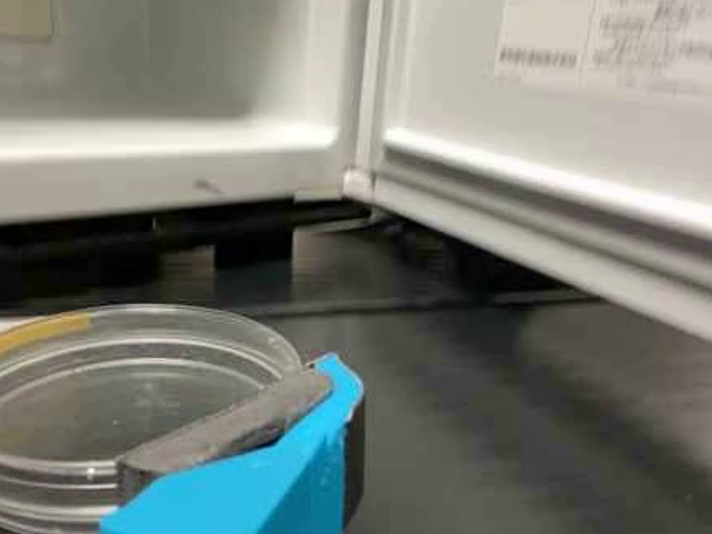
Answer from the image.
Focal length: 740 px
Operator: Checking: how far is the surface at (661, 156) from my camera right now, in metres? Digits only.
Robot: 0.305
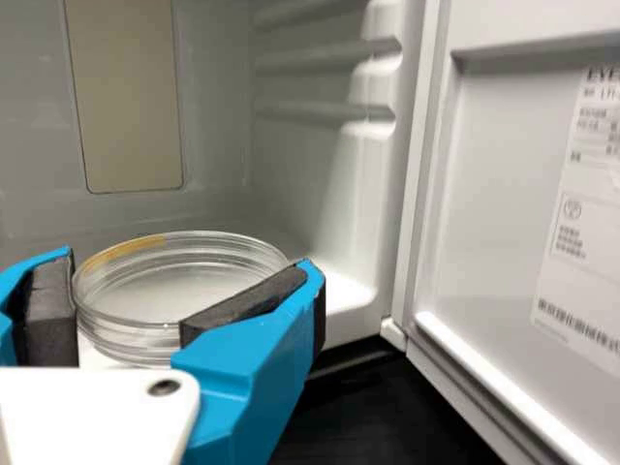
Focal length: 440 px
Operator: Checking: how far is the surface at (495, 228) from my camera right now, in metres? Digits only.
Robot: 0.245
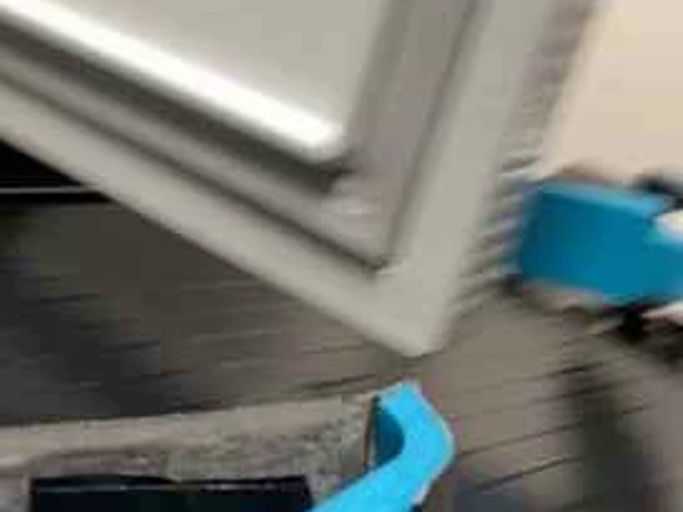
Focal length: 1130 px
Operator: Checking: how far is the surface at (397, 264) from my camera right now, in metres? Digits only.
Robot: 0.299
